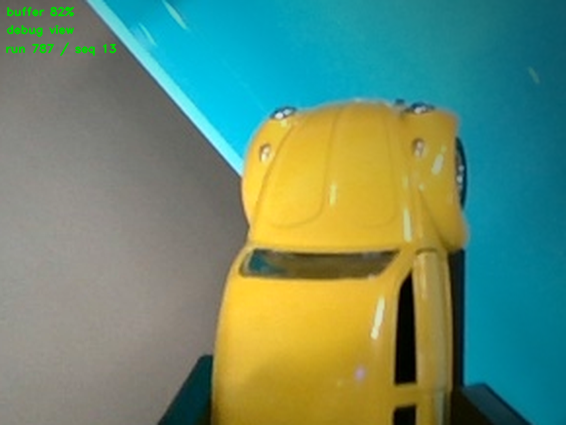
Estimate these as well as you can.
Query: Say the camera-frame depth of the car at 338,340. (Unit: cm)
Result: Close to 12.8 cm.
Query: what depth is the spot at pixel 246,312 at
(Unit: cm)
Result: The camera is 13.7 cm from the spot at pixel 246,312.
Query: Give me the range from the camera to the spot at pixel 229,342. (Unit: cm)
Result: Roughly 13.9 cm.
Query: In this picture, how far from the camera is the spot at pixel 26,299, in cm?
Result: Looks like 39.0 cm.
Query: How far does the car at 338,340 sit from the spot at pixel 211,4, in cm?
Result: Somewhere around 26.1 cm.
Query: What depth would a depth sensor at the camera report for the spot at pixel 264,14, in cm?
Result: 35.6 cm or so.
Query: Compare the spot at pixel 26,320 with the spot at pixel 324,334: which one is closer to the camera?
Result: Going with the spot at pixel 324,334.
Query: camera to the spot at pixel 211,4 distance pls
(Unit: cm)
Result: About 35.7 cm.
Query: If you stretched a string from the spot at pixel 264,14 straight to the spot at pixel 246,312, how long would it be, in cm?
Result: About 24.6 cm.
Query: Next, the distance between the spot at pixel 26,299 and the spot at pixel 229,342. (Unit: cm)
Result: Approximately 27.6 cm.
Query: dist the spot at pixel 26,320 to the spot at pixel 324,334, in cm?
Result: Straight line: 29.4 cm.
